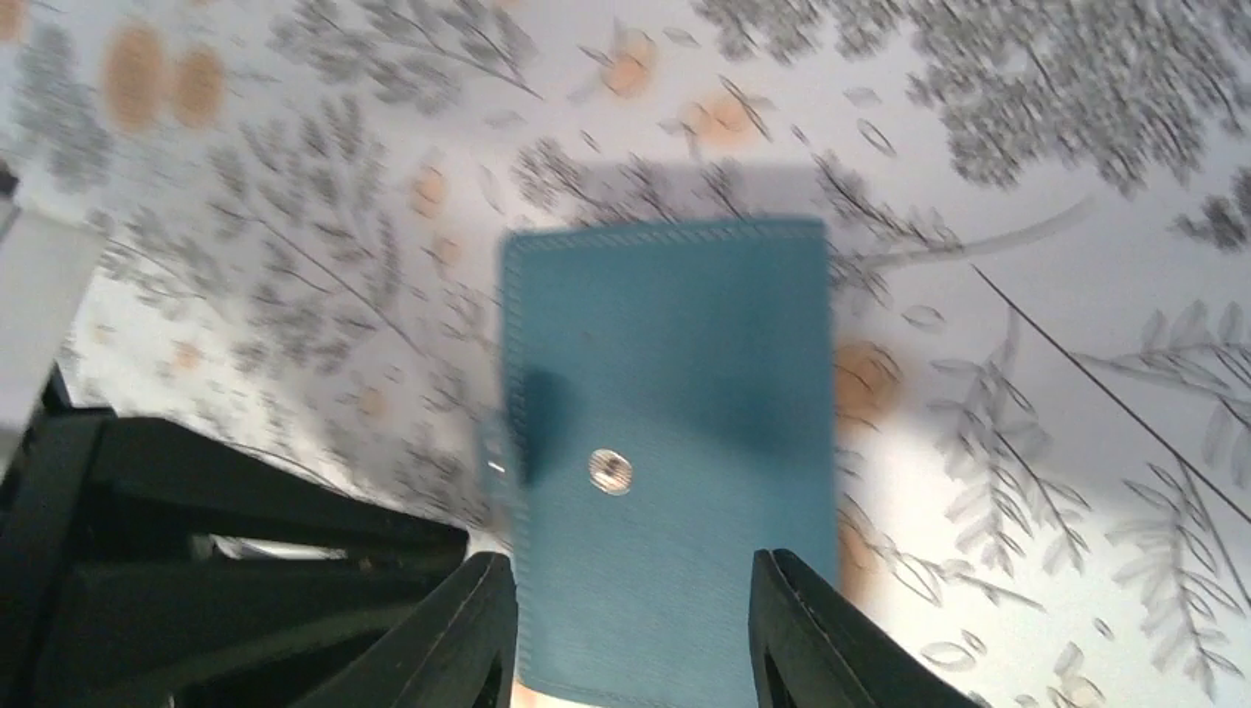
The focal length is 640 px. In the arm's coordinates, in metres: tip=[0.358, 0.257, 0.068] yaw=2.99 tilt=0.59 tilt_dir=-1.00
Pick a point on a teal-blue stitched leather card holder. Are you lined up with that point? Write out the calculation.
Teal-blue stitched leather card holder: pixel (670, 387)
Spot straight below the gripper: (719, 521)
Offset right in the image ≈ -0.010 m
Offset up in the image ≈ 0.028 m
Image right, in the arm's axes = (cos(yaw), sin(yaw)) = (cos(2.99), sin(2.99)) = (-0.989, 0.151)
Image up, in the arm's axes = (-sin(yaw), cos(yaw)) = (-0.151, -0.989)
Move = offset right * image right + offset up * image up = -0.010 * (-0.989, 0.151) + 0.028 * (-0.151, -0.989) = (0.006, -0.029) m
New position = tip + move = (0.358, 0.257) + (0.006, -0.029) = (0.364, 0.228) m
Length of the move = sqrt(0.006^2 + (-0.029)^2) = 0.030 m
Lined up (within 0.02 m)? 0.030 >= 0.02, so no
